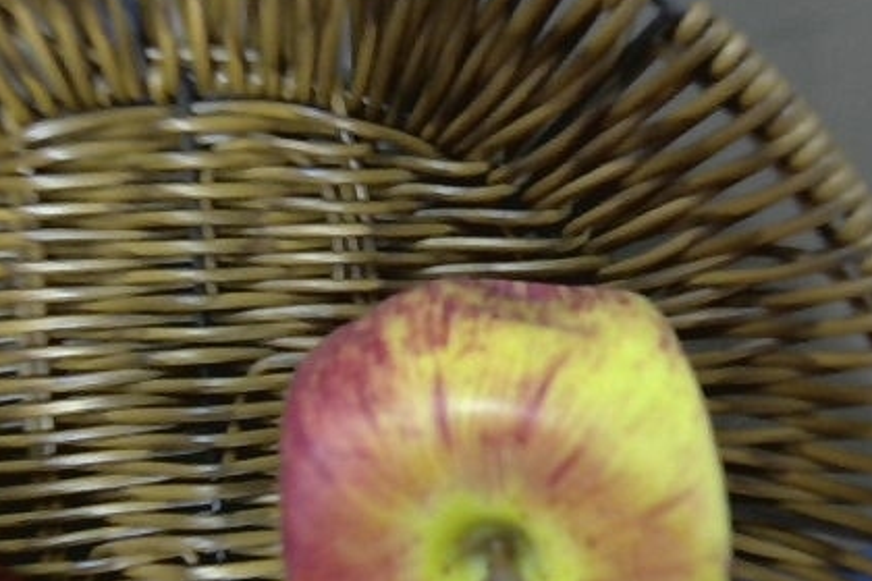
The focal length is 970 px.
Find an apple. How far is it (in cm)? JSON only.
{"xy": [507, 517], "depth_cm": 12.1}
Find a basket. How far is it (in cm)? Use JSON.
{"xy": [100, 108], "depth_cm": 17.2}
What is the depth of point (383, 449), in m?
0.123
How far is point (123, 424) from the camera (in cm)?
18.2
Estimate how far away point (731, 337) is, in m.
0.168
